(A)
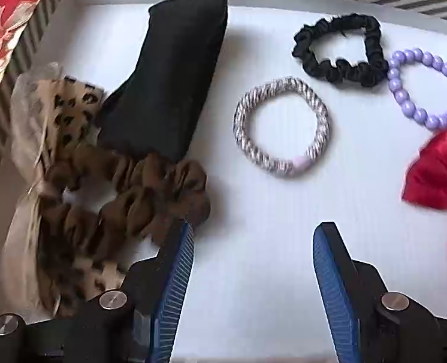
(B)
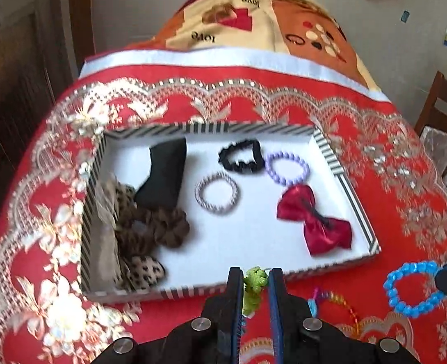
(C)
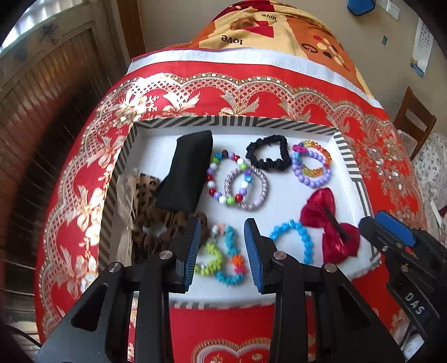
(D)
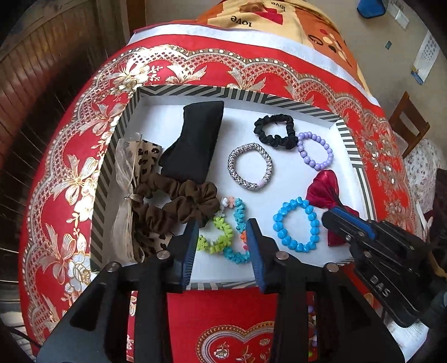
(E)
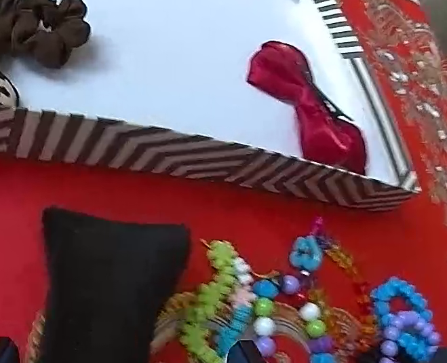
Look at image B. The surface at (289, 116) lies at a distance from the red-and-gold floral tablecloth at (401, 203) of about 25.2 centimetres.
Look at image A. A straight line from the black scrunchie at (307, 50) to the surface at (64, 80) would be 14.4 centimetres long.
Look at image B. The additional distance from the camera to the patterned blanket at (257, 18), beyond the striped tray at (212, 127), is 15.2 centimetres.
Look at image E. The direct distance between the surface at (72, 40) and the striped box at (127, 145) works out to 6.9 centimetres.
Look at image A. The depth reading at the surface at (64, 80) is 17.6 centimetres.
